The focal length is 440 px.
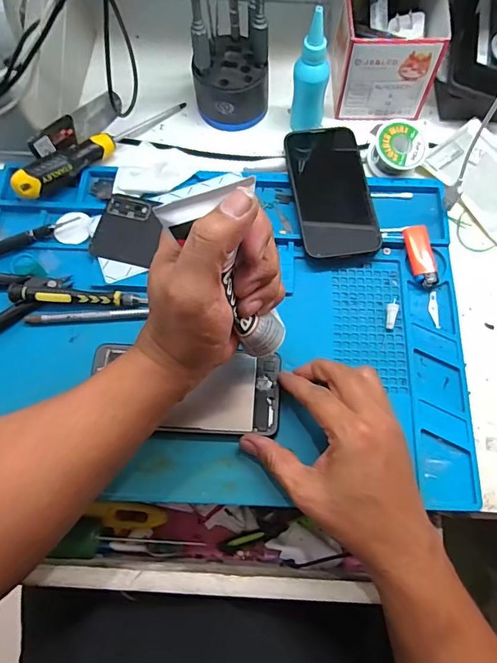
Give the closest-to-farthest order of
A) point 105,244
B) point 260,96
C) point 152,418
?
point 152,418, point 105,244, point 260,96

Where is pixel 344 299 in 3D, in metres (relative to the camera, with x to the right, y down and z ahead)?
(0.092, -0.031, 0.416)

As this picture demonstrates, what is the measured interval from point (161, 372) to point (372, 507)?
0.167m

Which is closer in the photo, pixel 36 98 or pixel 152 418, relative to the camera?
pixel 152 418

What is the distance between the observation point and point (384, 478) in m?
0.295

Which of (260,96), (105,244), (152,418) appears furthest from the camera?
(260,96)

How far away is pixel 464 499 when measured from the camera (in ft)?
1.140

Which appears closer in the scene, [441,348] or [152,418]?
[152,418]

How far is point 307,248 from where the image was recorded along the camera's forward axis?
416 mm

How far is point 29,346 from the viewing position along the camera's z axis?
1.346 feet

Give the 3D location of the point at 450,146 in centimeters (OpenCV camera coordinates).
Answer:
(21.8, -19.9, 46.6)

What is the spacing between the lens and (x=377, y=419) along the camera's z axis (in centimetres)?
30.8

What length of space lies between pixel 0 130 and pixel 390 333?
42.2 centimetres

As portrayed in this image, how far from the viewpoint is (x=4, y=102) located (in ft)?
1.347

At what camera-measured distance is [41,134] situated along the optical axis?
0.448 meters

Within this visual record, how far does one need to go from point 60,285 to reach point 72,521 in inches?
8.61

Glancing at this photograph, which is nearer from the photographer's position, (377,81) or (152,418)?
(152,418)

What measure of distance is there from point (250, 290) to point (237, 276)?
1.2 cm

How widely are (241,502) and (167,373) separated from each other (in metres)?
0.143

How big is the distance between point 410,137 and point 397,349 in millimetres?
220

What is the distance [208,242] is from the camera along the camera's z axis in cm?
23.5

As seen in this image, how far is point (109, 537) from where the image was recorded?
1.434 feet

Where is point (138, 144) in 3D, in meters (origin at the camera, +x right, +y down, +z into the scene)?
(-0.118, -0.202, 0.487)
